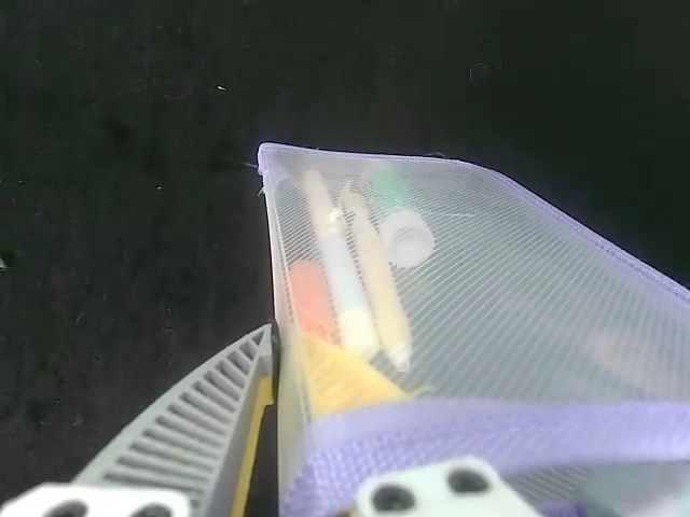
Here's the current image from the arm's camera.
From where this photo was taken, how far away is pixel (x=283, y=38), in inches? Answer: About 9.9 in.
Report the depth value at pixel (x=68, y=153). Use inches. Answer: About 9.7 in.
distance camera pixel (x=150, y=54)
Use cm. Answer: Maybe 24.5 cm.
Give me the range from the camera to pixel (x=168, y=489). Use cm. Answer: About 7.8 cm.
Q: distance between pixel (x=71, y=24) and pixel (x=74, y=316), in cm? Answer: About 14.6 cm.
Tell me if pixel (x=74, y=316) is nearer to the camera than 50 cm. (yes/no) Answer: yes
